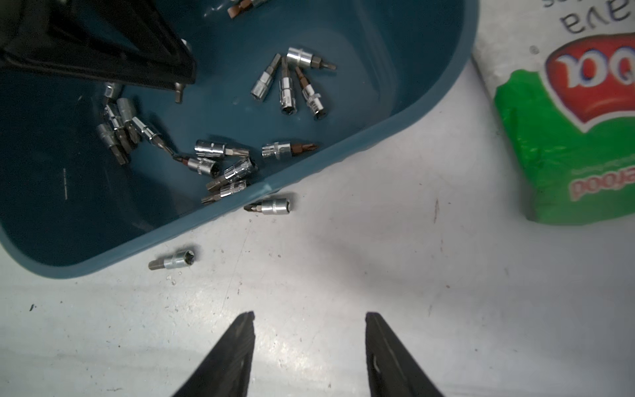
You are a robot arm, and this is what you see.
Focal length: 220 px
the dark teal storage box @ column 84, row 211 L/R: left
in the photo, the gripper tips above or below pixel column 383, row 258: below
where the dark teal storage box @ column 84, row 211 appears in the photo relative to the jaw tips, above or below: above
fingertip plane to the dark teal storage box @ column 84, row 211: 2.6 inches
